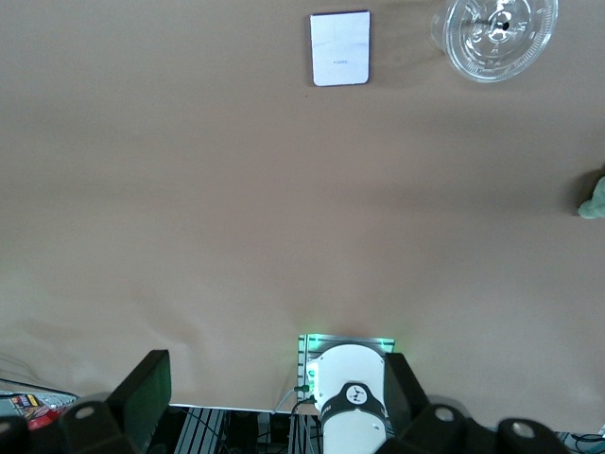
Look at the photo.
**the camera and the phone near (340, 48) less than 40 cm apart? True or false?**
False.

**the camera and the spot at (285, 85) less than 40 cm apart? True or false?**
False.

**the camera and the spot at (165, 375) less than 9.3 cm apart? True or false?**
False.

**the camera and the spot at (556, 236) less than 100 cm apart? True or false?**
True.

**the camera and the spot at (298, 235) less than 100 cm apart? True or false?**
True.

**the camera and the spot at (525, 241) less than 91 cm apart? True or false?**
True.

